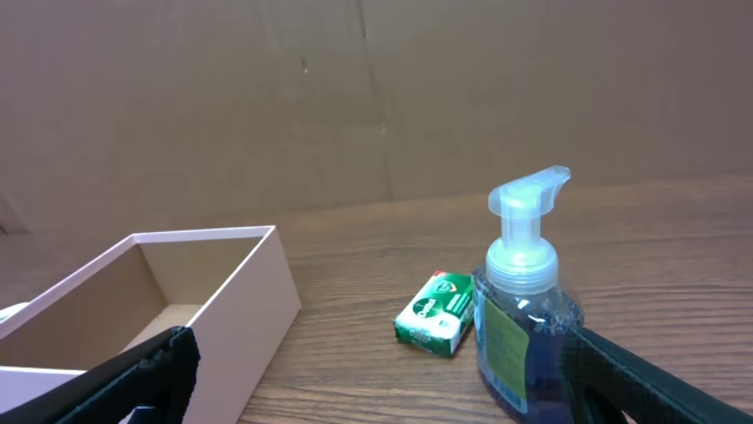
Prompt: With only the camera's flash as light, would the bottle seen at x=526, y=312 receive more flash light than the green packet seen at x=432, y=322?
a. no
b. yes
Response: b.

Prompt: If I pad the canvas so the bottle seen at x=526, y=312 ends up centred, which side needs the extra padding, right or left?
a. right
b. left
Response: a.

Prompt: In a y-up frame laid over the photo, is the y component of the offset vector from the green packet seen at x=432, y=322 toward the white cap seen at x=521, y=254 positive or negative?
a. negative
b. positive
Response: b.

